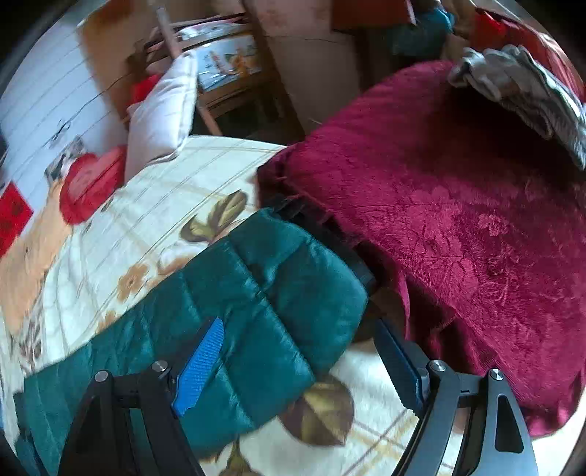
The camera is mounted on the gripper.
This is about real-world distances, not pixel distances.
| spatial distance the point at [296, 115] to the point at [432, 92] | 0.732 meters. |
| the point at [109, 220] to the point at [376, 185] depth separation | 0.149 meters. |
| estimated depth of the point at [141, 211] | 0.311 meters. |
| the point at [432, 92] vs the point at [204, 121] farther | The point at [204, 121]. |
| closer to viewer the point at [296, 115] vs the point at [399, 383] | The point at [399, 383]. |
| the point at [141, 211] ↔ the point at [376, 185] distance | 0.355 meters. |
| the point at [399, 383] to the point at [204, 121] dist | 0.801 meters. |
